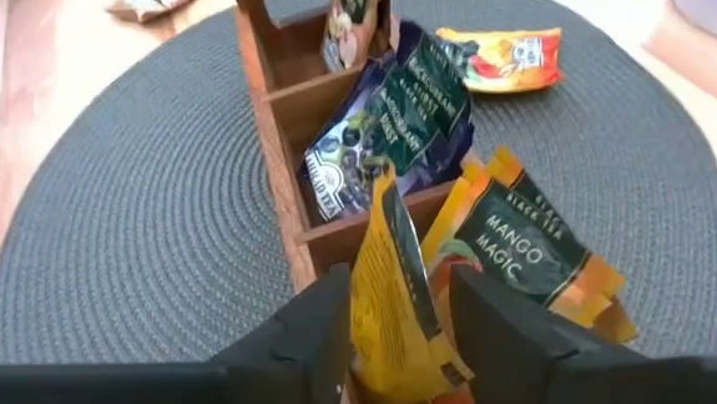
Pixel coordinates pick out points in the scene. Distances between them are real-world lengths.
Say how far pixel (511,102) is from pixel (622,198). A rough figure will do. 78 millimetres
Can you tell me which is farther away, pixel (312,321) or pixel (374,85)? pixel (374,85)
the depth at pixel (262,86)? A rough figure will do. 191 millimetres
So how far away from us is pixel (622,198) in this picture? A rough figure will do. 185 millimetres
